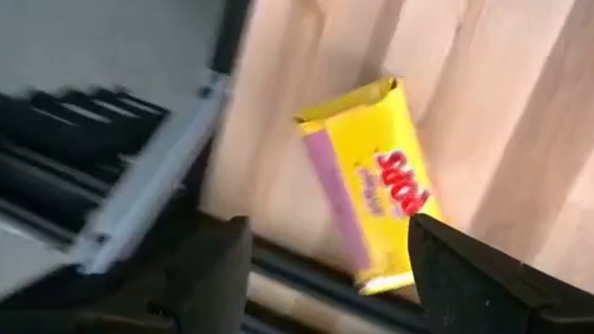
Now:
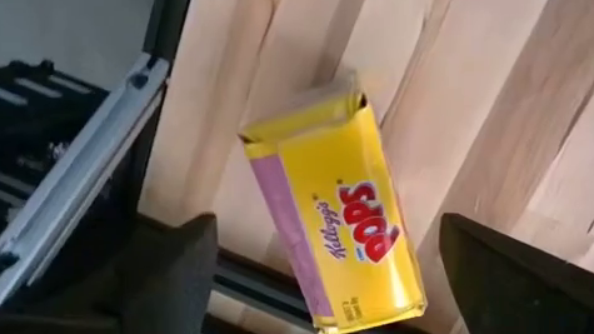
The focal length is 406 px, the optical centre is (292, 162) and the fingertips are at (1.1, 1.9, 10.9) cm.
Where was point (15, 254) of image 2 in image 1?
[106, 233]
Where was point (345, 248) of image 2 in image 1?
[384, 207]
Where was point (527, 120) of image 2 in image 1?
[563, 112]
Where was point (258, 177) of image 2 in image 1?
[310, 150]
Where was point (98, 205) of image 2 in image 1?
[174, 200]
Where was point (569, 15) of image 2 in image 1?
out of view
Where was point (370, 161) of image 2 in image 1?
[401, 132]
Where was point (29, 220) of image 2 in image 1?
[114, 209]
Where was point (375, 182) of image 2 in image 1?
[406, 150]
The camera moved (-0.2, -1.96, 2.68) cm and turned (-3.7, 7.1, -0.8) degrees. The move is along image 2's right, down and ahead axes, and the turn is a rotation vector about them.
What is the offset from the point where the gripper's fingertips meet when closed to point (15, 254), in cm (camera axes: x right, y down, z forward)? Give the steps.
Match in image 1: (106, 233)
Lens distortion: small
With the camera's turn undone = (106, 233) rotated by (3.7, -7.1, 0.8) degrees = (42, 207)
Disparity in y = 207 − 254 = -47 px
Pixels from centre = 207 − 162 = 45 px
Depth = (focal length × move down − pixels from centre × move ahead) / disparity = (406 × (-1.96) − 45 × 2.68) / (-47) = (-795.76 − 120.6) / (-47) = -916.36 / (-47) = 19.5 cm
Right of the camera ≈ -13.5 cm
Down from the camera ≈ 4.5 cm
From the fingertips = (right, down, depth) − fingertips = (-13.5, 4.5, 19.5) − (1.1, 1.9, 10.9) = (-14.6, 2.6, 8.6) cm
Is that point where the fingertips would close? no
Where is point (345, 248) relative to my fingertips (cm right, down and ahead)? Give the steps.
Match in image 1: (384, 207)
Lens distortion: small
With the camera's turn undone = (384, 207) rotated by (3.7, -7.1, 0.8) degrees = (332, 181)
Disparity in y = 181 − 248 = -67 px
Pixels from centre = 181 − 162 = 19 px
Depth = (focal length × move down − pixels from centre × move ahead) / disparity = (406 × (-1.96) − 19 × 2.68) / (-67) = (-795.76 − 50.92) / (-67) = -846.68 / (-67) = 12.6 cm
Right of the camera = (x − centre x) × depth / focal length = (345 − 292) × 12.6 / 406 = 1.6 cm
Down from the camera = (y − centre y) × depth / focal length = (248 − 162) × 12.6 / 406 = 2.7 cm
From the fingertips = (right, down, depth) − fingertips = (1.6, 2.7, 12.6) − (1.1, 1.9, 10.9) = (0.5, 0.8, 1.7) cm
Is that point where the fingertips would close? maybe
